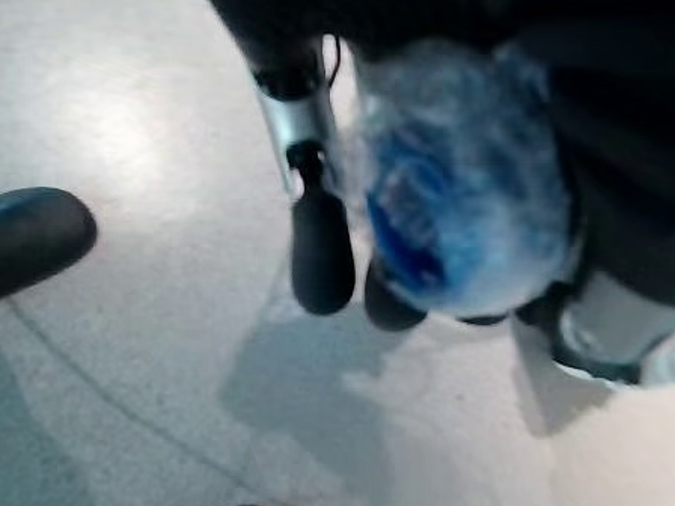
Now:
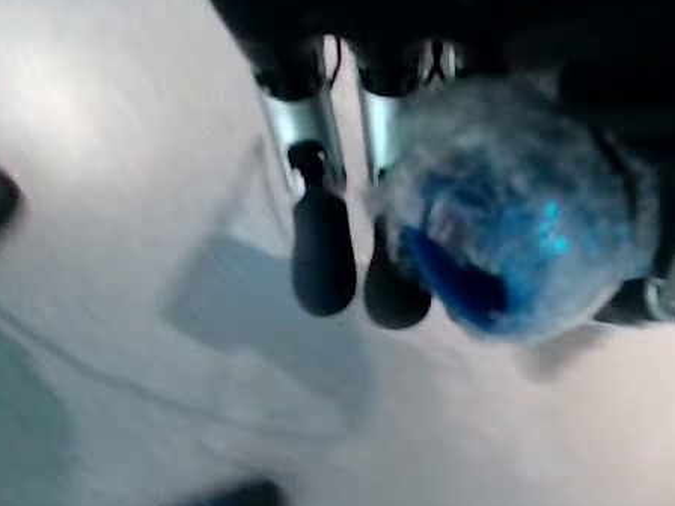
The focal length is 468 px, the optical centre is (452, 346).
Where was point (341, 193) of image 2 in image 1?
on the gripper
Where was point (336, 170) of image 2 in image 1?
on the gripper
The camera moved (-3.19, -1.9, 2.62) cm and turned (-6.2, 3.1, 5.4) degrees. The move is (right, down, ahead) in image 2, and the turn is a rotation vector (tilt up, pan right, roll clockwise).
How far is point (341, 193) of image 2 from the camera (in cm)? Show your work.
In image 1: it moves with the camera, so can't triangulate
Estimated depth ~ 12.6 cm
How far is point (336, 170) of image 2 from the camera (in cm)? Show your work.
In image 1: it moves with the camera, so can't triangulate
Estimated depth ~ 12.5 cm
